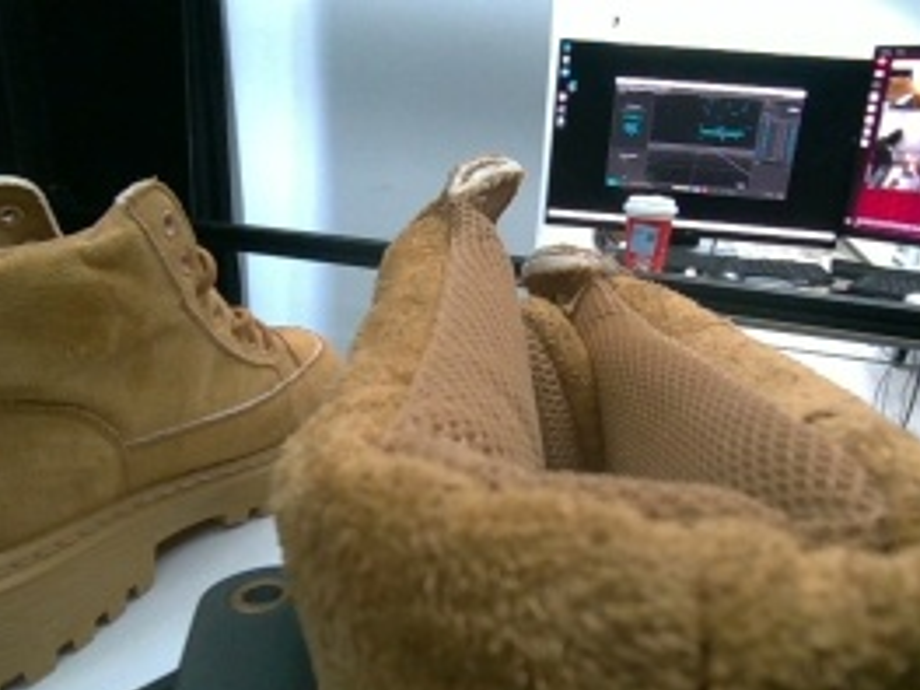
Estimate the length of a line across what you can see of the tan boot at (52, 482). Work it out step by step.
Actual size ≈ 16.0 cm
Opposite edges: (52, 222), (52, 663)
Apparent size = 663 - 222 = 441 px
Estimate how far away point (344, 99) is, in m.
1.578
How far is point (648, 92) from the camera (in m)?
1.493
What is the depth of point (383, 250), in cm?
113.7
